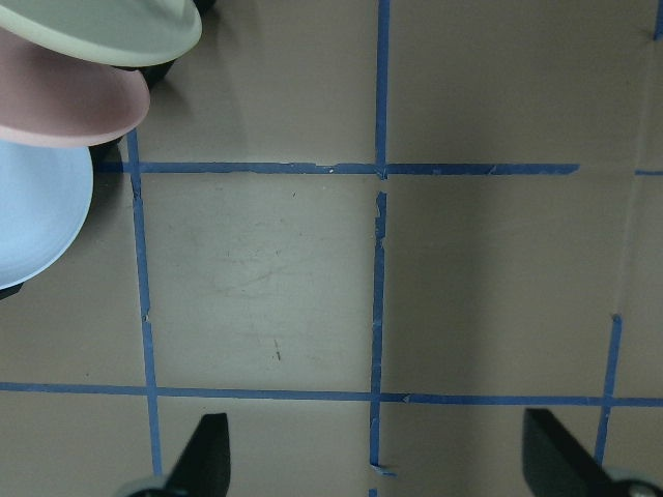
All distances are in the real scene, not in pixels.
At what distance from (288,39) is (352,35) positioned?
0.189ft

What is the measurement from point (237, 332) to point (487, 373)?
26.6 centimetres

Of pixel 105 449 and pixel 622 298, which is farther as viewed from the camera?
pixel 105 449

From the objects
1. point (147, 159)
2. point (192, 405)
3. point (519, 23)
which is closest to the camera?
point (519, 23)

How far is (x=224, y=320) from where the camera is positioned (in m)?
0.508

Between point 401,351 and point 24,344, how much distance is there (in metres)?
0.408

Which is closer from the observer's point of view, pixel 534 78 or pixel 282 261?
pixel 534 78

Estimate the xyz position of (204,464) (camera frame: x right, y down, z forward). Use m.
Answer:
(-0.032, 0.051, 0.113)

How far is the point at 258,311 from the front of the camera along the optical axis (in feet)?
1.651

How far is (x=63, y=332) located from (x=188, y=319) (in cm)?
13.8

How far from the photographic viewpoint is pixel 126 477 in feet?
1.851

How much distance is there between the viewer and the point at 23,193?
458 millimetres

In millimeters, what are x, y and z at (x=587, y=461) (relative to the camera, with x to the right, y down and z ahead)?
(57, 50, 112)

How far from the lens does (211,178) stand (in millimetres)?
470

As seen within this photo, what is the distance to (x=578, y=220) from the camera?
462 millimetres

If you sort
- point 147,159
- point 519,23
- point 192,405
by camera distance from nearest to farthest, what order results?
point 519,23 < point 147,159 < point 192,405

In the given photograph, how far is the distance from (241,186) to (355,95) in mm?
139

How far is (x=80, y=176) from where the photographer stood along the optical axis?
441 millimetres

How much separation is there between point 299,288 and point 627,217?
1.061 feet

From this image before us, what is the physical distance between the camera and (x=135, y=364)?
524 mm

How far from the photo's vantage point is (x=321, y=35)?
0.432 m

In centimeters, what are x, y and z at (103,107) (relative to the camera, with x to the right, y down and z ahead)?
(-18.3, -10.8, 37.3)
